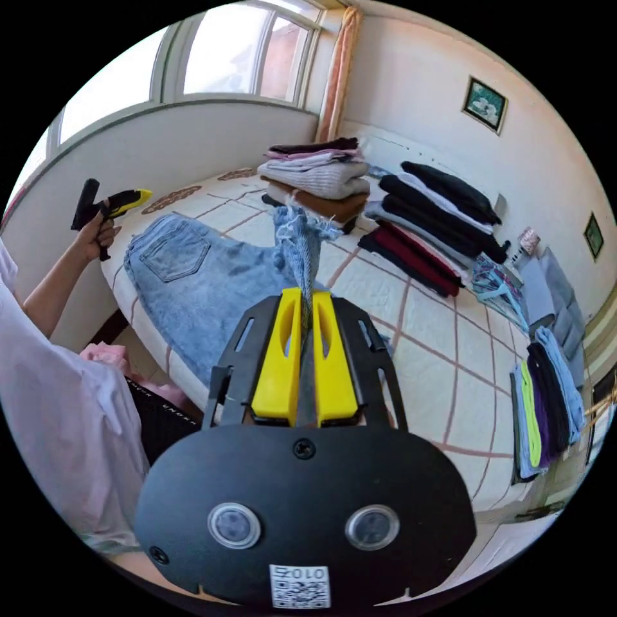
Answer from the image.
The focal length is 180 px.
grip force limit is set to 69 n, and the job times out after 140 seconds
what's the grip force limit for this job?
the grip force limit is 69 n.

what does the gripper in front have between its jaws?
a frayed bit of blue denim

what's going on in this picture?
someone is using hand-held grippers to handle clothes on a bed, with piles of folded clothing around the far side and a window on the left.

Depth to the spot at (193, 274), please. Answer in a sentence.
I'd say 0.378 m.

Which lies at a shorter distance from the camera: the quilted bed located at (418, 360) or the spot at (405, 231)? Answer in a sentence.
The quilted bed located at (418, 360) is nearer.

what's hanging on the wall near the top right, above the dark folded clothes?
it's a small framed picture of pale flowers on a dark green background.

